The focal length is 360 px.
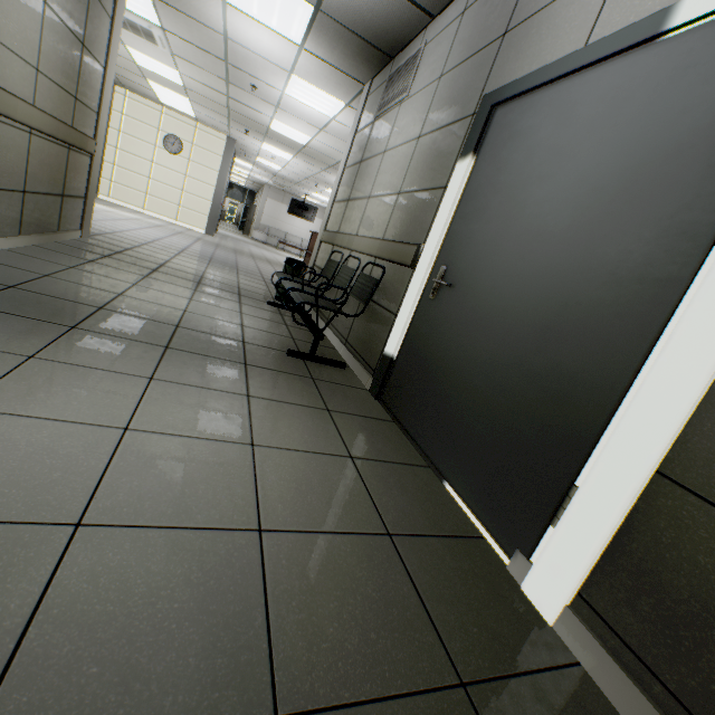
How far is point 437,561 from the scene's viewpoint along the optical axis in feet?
4.38

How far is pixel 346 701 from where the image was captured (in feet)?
2.67

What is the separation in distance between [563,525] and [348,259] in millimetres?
3503

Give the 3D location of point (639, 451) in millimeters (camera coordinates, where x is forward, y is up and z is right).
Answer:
(1110, -293, 876)

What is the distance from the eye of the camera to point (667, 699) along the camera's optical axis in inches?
37.4

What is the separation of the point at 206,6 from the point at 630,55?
5.58 m

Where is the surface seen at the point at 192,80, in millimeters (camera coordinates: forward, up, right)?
(7777, 6015, -3585)

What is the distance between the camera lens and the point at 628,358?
1.21 metres

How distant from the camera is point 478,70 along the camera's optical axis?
2523mm

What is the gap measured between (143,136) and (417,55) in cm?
1137

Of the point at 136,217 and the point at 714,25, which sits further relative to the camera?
the point at 136,217

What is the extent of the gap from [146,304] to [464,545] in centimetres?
294

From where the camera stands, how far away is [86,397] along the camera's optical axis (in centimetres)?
153

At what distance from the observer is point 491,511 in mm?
1570

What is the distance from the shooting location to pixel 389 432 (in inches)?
89.1

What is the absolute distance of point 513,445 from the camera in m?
1.54

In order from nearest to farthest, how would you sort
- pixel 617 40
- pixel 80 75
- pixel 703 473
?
pixel 703 473 → pixel 617 40 → pixel 80 75

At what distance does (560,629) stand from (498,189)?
6.68ft

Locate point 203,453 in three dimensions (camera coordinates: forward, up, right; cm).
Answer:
(145, -39, -62)

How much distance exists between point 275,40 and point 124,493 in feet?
19.9

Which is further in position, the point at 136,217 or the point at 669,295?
the point at 136,217

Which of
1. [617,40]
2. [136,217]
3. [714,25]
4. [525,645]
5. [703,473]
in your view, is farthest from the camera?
[136,217]
